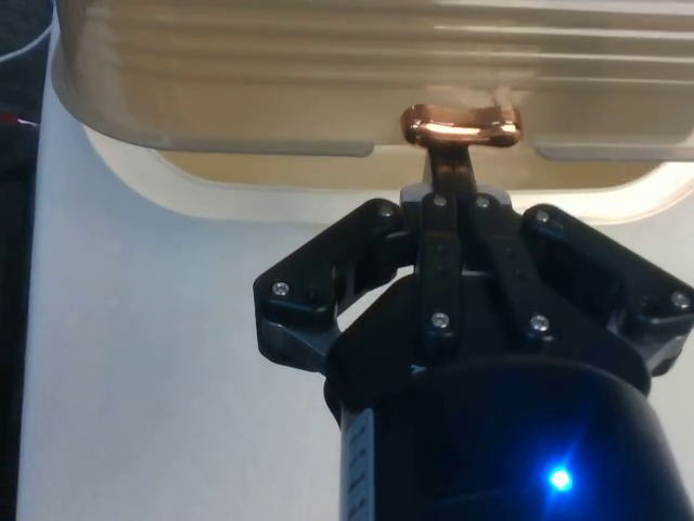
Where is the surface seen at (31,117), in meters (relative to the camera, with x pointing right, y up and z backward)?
(-0.594, 0.289, -1.247)

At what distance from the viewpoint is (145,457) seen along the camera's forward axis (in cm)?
55.7

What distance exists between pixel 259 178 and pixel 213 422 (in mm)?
270

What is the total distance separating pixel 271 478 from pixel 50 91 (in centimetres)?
35.1

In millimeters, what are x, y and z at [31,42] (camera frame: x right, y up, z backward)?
(-575, 416, -1206)

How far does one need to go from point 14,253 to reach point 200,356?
768 millimetres

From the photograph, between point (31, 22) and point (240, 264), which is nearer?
point (240, 264)

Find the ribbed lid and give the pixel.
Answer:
[326, 65]

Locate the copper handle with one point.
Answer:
(461, 126)

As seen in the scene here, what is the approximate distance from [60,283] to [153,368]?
0.097 metres

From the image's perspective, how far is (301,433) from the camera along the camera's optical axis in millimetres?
554

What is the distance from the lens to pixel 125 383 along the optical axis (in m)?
0.538

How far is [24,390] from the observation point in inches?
21.17

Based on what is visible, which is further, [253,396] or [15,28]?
[15,28]

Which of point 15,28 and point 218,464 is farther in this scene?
point 15,28

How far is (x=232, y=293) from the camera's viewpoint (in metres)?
0.519

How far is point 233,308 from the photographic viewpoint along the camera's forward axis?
1.713ft

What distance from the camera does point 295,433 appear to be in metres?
0.554

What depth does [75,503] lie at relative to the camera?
1.865ft
